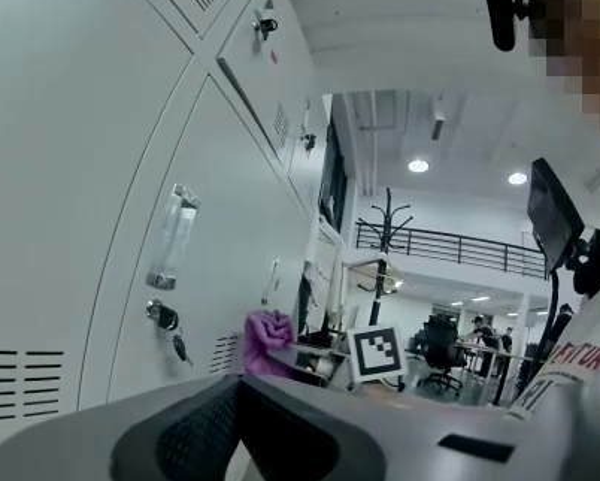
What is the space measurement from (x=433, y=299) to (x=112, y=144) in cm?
755.9

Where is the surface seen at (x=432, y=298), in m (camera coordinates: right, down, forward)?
(3.881, 1.551, 6.302)

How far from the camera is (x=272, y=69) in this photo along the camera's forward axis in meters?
0.388

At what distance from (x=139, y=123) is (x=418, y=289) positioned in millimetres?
7408

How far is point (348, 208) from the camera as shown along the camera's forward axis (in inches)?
259.63

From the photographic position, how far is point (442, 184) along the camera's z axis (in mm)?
6272

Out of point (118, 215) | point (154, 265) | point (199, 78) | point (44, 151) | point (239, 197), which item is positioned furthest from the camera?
point (239, 197)

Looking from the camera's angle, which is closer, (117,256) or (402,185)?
(117,256)

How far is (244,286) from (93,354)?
0.262m

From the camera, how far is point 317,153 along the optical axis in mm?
777

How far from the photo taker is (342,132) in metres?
5.155

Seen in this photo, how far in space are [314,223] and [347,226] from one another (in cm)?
508.9

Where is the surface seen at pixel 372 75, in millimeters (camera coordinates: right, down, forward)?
(565, -1169, 1486)

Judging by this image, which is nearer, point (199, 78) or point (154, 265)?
point (154, 265)

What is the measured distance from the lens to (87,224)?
120mm

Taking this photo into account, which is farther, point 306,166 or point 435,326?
point 435,326

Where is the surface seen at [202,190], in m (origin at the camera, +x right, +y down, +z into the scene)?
(-0.112, -0.062, 0.247)

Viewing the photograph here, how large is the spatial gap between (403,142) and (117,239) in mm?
6538

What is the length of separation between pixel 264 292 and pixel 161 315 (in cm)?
29.1

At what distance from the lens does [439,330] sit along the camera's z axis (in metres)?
4.130

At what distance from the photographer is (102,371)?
0.417 ft

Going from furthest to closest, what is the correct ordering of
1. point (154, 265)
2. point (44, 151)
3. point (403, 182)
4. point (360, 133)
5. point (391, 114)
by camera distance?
point (403, 182) > point (360, 133) > point (391, 114) > point (154, 265) > point (44, 151)

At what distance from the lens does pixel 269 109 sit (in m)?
0.393
